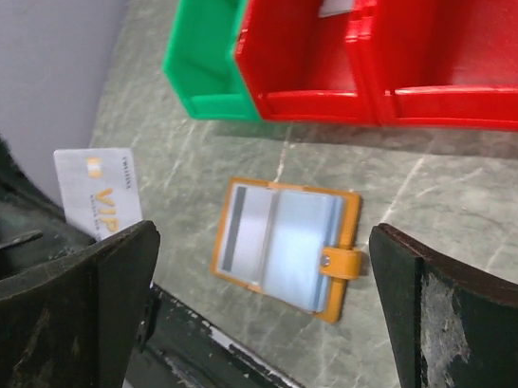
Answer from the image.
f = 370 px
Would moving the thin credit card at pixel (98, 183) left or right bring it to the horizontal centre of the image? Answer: right
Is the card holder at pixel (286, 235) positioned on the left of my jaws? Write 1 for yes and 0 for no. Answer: 0
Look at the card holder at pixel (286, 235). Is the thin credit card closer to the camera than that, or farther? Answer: closer
